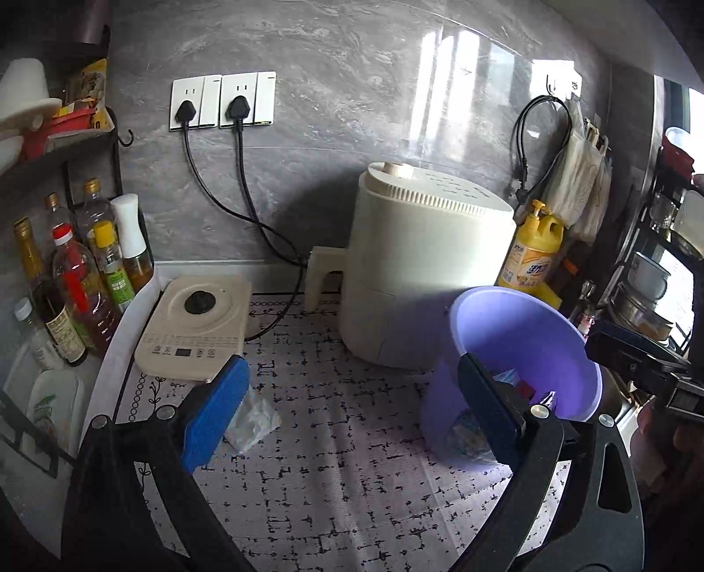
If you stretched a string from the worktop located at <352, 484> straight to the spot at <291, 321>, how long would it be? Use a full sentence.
The 3D distance between the worktop located at <352, 484> and the spot at <291, 321> comes to 280 mm.
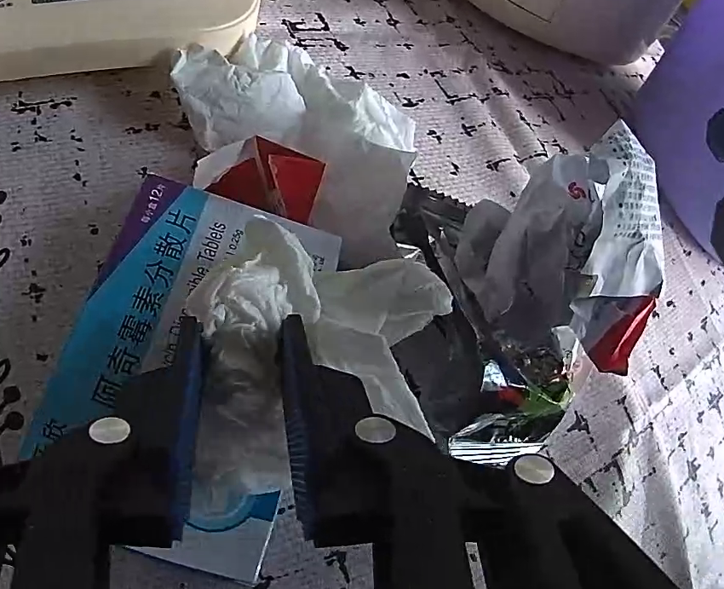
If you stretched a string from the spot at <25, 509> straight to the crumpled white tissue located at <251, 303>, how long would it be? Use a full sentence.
The 3D distance between the spot at <25, 509> and the crumpled white tissue located at <251, 303> comes to 68 mm.
